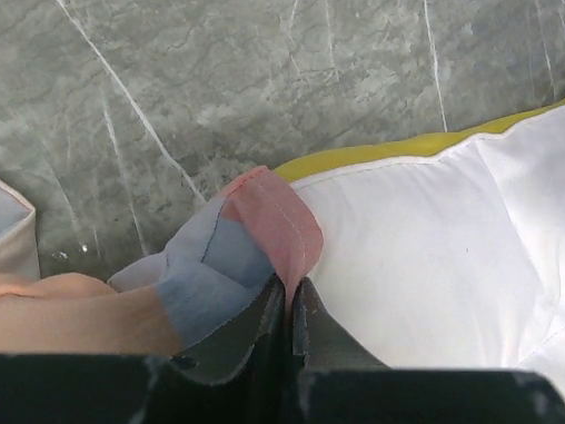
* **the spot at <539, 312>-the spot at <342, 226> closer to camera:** the spot at <342, 226>
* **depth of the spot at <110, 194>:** 20 centimeters
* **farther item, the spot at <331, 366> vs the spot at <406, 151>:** the spot at <406, 151>
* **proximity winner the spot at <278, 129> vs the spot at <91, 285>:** the spot at <91, 285>
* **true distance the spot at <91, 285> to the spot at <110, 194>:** 4 centimeters
